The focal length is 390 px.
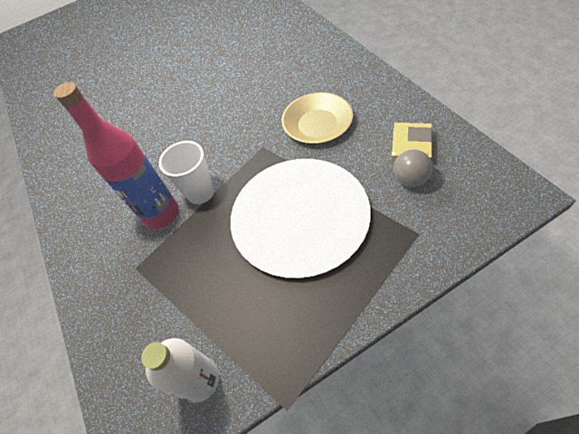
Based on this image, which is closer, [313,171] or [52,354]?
[313,171]

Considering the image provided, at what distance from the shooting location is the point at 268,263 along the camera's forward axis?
0.653 m

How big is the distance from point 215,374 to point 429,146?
1.776 ft

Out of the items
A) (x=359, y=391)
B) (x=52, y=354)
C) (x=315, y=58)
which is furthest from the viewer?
(x=52, y=354)

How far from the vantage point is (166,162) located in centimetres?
71.0

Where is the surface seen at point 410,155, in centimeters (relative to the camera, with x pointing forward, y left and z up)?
(66.7, -20.8, 10.5)

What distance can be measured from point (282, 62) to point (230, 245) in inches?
20.42

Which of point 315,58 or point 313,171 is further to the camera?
point 315,58

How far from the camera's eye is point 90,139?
56.5 centimetres

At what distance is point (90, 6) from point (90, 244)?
0.949 metres

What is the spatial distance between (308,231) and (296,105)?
315mm

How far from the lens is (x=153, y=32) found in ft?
3.714

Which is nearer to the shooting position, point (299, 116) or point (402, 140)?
point (402, 140)

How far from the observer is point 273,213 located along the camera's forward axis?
0.717 metres

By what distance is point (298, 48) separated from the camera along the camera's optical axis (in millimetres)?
987

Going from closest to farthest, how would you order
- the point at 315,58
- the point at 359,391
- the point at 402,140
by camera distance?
the point at 402,140 < the point at 315,58 < the point at 359,391

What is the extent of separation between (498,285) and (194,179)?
1.280 metres

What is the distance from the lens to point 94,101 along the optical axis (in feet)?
3.255

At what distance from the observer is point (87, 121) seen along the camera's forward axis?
1.787ft

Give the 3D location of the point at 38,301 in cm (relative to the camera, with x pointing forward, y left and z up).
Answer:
(172.7, 111.9, -37.7)

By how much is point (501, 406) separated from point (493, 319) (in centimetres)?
28.9

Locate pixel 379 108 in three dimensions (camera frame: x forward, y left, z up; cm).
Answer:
(83.2, -19.3, 23.4)

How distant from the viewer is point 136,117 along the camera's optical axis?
93.3 cm
